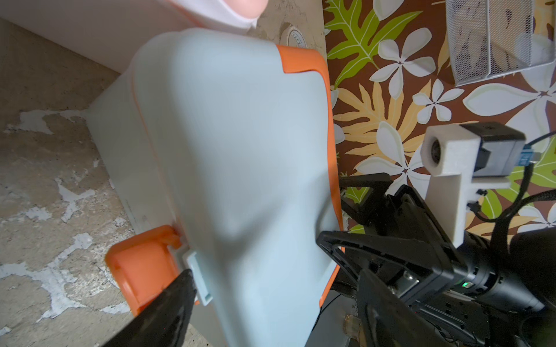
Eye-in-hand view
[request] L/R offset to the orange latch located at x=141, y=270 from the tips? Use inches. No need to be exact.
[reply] left: 3 inches
